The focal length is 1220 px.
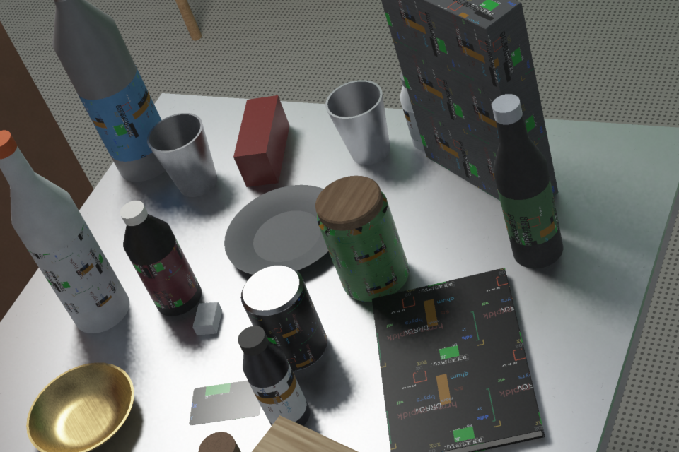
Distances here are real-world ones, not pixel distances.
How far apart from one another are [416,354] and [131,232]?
37.0 cm

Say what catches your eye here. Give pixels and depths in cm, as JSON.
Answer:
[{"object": "bottle", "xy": [159, 260], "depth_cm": 147.6}, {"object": "block", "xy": [262, 141], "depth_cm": 165.0}]

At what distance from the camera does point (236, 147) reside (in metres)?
1.655

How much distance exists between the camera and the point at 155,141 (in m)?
1.670

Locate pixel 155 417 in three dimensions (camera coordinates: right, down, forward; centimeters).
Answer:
(-21.5, 22.5, 143.2)

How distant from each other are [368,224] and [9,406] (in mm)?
508

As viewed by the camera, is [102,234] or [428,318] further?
[102,234]

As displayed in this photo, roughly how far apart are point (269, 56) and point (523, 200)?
1774 mm

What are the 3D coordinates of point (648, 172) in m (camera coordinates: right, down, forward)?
(0.379, -0.065, 1.500)

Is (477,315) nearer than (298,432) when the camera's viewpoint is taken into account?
No

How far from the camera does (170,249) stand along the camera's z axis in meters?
1.481

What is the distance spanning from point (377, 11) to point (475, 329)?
1808mm

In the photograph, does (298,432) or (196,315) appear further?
(196,315)

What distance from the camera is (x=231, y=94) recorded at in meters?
2.981

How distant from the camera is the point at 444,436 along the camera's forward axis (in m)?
1.291

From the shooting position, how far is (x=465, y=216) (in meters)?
1.531

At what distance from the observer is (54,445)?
4.688 ft

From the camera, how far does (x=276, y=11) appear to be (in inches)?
125.41
